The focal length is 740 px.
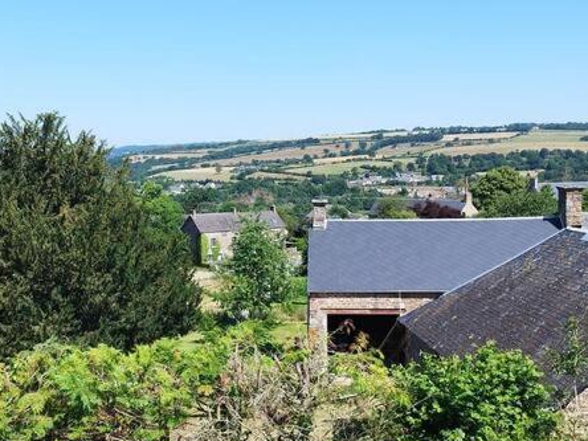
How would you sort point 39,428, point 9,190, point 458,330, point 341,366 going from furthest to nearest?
point 9,190, point 458,330, point 341,366, point 39,428

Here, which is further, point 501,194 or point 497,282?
point 501,194

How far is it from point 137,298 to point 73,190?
156 inches

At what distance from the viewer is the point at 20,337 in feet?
66.2

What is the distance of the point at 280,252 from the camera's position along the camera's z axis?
38.1 m

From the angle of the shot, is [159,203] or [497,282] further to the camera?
[159,203]

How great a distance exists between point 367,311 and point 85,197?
9.75 metres

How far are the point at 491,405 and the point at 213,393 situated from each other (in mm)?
3272

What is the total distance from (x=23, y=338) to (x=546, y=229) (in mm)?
17876

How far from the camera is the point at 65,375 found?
21.0ft

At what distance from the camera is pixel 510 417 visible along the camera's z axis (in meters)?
8.59

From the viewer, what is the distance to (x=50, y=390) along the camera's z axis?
6413 mm

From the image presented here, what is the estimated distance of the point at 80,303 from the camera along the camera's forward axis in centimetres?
2109

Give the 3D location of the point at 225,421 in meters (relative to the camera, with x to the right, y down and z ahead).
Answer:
(-0.65, 1.90, 6.91)

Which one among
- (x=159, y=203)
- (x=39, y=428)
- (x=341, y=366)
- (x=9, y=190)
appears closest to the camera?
(x=39, y=428)

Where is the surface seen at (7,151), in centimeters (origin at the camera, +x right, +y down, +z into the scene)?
(-883, -212, 2202)

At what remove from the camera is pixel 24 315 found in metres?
20.2

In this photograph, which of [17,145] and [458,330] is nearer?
[458,330]

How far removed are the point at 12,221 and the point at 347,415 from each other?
1532 cm

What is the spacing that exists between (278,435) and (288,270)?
31.1 metres

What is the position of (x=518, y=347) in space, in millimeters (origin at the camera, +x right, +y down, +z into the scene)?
(4271, 2454, 14757)

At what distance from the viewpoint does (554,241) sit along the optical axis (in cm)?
1915

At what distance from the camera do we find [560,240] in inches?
748
